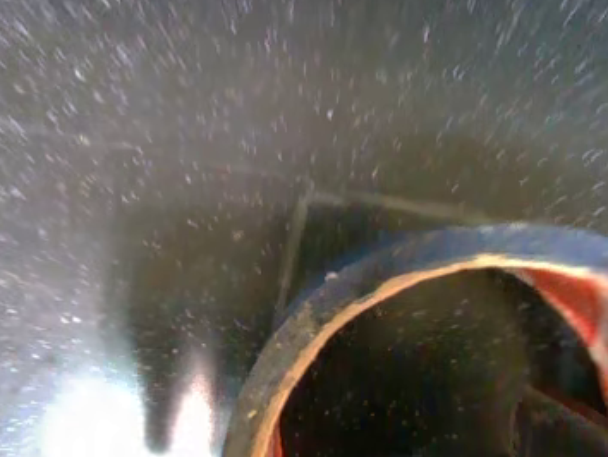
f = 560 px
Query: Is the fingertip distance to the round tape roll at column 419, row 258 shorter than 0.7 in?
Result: no
